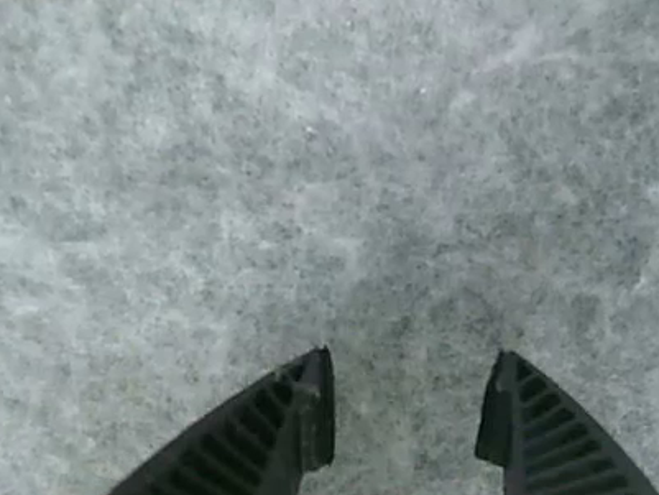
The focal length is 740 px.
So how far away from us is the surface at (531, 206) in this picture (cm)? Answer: 13.6
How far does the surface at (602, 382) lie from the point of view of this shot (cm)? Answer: 14.0
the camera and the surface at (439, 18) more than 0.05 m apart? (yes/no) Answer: Yes
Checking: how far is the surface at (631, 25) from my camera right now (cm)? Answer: 13.6
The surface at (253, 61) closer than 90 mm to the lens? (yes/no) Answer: No
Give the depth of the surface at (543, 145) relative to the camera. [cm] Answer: 13.5
